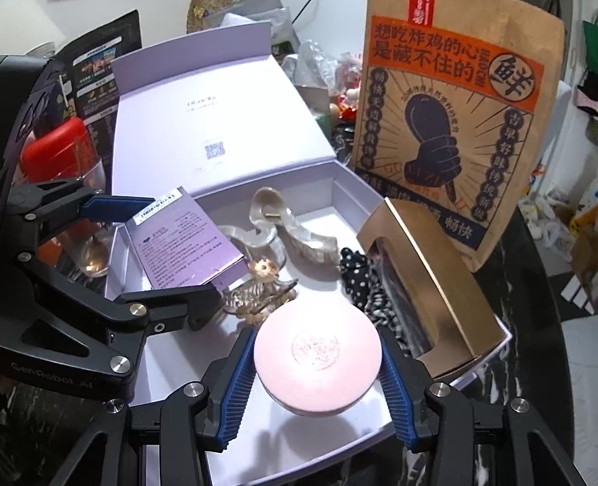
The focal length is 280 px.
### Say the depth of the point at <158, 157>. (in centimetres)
24.8 centimetres

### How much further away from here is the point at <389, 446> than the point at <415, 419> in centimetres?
6.8 centimetres

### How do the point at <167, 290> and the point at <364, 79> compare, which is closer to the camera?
The point at <167, 290>

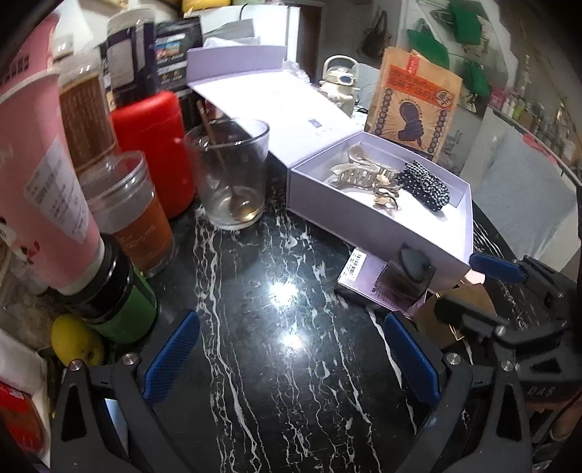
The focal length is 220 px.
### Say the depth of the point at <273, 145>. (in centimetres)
24.3 centimetres

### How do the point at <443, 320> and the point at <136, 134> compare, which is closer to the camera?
The point at <443, 320>

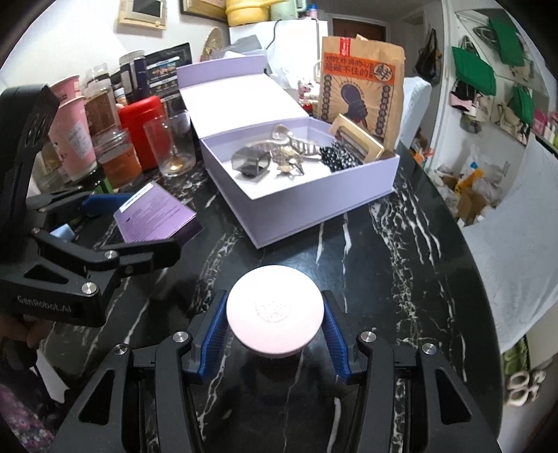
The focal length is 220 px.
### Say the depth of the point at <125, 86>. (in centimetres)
26.8 centimetres

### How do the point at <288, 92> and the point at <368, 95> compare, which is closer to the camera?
The point at <368, 95>

